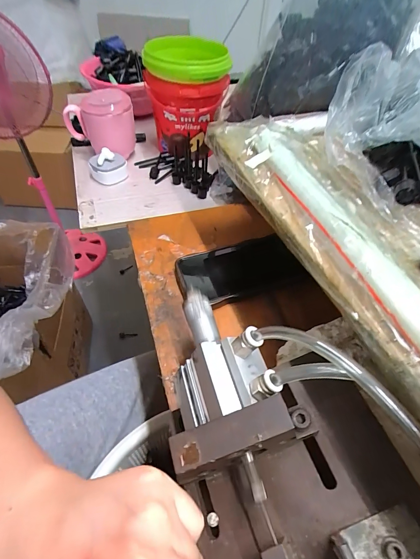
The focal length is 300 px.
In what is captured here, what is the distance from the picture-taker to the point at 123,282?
127.9 cm

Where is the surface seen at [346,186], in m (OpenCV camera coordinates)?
(0.120, -0.082, 0.267)

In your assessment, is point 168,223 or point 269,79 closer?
point 269,79

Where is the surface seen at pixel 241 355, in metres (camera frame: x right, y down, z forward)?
(0.022, 0.053, 0.210)

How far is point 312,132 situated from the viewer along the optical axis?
0.319m

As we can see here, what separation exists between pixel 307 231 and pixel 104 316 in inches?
42.33

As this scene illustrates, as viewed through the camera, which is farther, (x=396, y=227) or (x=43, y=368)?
(x=43, y=368)

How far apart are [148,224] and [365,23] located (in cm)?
36.8

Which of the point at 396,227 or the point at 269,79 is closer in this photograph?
the point at 396,227

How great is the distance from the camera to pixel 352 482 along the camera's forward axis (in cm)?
20.1

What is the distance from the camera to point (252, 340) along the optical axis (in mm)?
203

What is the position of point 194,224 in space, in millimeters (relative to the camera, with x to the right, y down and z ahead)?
(-22, -78, 430)

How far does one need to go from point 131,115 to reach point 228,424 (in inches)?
19.34

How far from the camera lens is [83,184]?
48.2 cm

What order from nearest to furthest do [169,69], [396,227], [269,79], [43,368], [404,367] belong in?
[404,367], [396,227], [269,79], [169,69], [43,368]

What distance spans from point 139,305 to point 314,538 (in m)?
1.079

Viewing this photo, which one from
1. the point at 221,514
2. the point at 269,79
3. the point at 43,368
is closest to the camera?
the point at 221,514

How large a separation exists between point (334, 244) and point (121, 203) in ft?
1.141

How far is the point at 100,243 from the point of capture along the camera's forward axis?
1375mm

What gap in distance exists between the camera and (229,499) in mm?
211

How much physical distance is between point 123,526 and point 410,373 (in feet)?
0.508

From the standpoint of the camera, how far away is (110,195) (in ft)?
1.557

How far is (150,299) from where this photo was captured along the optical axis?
350mm
